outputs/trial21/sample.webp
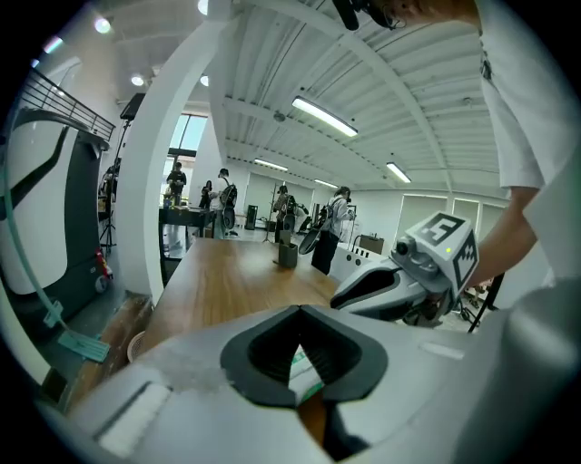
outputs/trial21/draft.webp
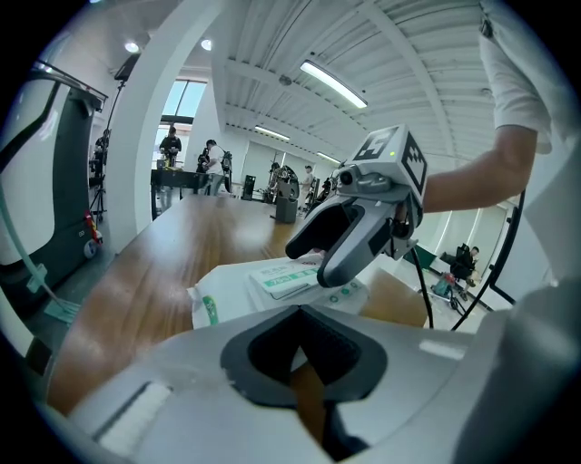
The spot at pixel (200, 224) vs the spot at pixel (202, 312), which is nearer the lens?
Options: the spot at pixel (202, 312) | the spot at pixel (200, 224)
the spot at pixel (202, 312)
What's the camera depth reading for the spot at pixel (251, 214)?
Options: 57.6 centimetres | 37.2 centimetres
57.6 centimetres
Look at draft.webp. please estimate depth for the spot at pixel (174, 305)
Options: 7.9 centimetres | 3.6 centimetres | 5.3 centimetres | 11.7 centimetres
11.7 centimetres
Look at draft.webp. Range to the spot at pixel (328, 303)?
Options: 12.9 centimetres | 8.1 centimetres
12.9 centimetres
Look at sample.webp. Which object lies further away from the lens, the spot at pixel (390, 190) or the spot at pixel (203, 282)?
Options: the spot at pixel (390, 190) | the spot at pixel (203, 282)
the spot at pixel (390, 190)
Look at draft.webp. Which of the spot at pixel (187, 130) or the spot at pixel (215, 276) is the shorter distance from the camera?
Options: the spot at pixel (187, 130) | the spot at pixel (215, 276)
the spot at pixel (215, 276)
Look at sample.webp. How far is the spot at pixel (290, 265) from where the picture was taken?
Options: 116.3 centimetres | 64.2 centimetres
64.2 centimetres
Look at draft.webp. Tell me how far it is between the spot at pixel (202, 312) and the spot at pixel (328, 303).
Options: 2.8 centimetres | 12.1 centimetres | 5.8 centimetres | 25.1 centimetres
12.1 centimetres
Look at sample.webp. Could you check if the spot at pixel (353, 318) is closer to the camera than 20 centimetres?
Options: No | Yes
Yes
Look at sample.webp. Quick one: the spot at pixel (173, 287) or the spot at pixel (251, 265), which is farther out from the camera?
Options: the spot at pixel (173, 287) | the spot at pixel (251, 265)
the spot at pixel (251, 265)
